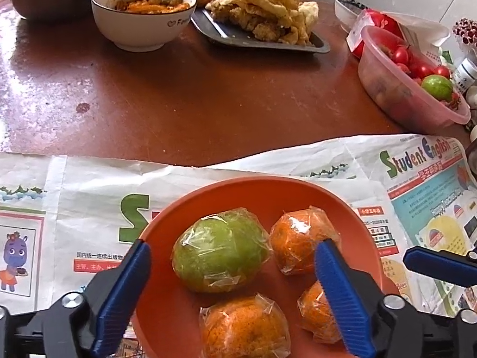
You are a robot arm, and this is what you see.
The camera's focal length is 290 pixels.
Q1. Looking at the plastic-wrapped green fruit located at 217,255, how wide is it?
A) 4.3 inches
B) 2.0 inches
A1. B)

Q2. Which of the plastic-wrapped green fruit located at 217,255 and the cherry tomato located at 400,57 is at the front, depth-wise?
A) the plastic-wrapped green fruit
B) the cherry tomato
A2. A)

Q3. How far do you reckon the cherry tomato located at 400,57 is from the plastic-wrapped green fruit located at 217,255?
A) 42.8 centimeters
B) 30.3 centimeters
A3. A)

